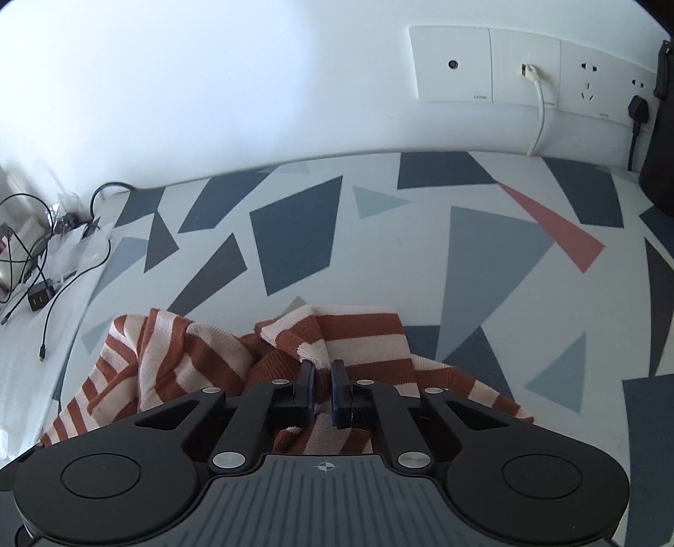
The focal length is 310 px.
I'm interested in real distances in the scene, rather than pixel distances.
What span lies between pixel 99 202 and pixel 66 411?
434mm

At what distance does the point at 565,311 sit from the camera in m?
0.185

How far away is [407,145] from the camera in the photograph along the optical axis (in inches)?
13.33

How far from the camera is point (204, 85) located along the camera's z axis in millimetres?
314

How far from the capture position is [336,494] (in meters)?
0.048

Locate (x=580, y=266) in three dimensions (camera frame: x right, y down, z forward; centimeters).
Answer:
(22.0, -2.2, 20.0)

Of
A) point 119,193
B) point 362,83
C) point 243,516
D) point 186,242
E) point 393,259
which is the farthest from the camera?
point 119,193

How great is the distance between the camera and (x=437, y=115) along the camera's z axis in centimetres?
29.9

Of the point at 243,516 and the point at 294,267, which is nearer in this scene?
the point at 243,516

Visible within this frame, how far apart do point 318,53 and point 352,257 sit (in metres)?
0.230

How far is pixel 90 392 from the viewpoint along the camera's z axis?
242 mm

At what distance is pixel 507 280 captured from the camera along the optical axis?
214mm

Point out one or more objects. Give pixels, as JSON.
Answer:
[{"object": "striped garment", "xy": [349, 332]}]

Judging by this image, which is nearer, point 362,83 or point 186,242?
point 362,83

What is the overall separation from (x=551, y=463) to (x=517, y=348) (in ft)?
0.531

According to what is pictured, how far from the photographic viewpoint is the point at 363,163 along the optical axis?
1.128 feet

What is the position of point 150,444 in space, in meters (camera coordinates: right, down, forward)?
(-0.038, 0.034, 0.057)

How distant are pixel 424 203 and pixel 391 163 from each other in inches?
3.27
